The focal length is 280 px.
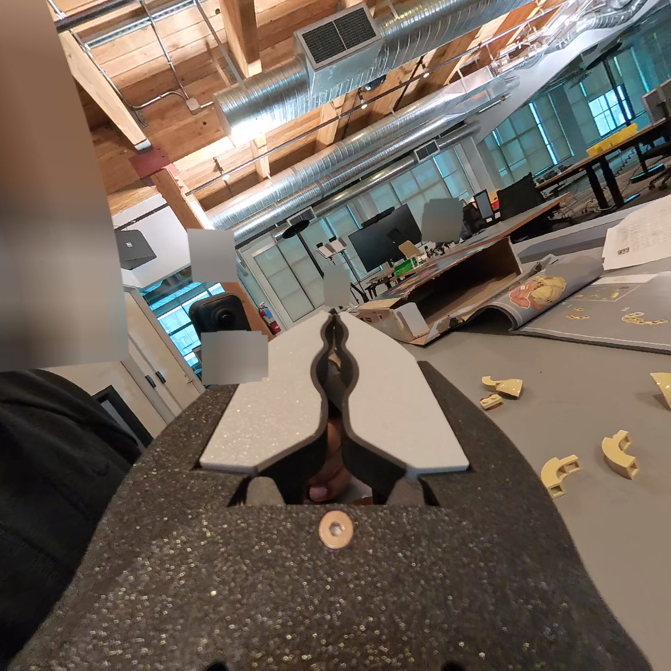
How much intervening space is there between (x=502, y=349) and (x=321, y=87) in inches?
125.12

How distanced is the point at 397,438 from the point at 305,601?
0.04 meters

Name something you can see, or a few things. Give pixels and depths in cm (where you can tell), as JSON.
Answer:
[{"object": "open cardboard box", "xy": [454, 290]}, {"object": "open booklet", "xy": [599, 312], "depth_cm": 27.4}]

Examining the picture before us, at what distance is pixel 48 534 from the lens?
18.5 centimetres

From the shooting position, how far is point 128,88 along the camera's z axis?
2545mm

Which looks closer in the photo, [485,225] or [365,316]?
[365,316]

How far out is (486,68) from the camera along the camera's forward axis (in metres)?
4.95

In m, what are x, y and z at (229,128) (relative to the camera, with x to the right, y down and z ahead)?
(-0.922, -1.807, 2.456)

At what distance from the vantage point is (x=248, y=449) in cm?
6.7

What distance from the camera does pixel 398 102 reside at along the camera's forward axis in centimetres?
495.1

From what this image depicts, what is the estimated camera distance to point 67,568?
179 millimetres

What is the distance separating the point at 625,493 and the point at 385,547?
0.528 feet

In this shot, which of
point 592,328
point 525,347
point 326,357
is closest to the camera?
point 326,357

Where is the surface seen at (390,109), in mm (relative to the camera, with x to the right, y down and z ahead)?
(972, -3965, 4940)

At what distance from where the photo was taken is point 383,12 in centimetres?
277.3

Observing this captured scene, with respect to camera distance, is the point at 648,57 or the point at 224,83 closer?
the point at 224,83

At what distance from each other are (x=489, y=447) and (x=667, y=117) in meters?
4.49

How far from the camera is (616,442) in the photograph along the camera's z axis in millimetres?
150
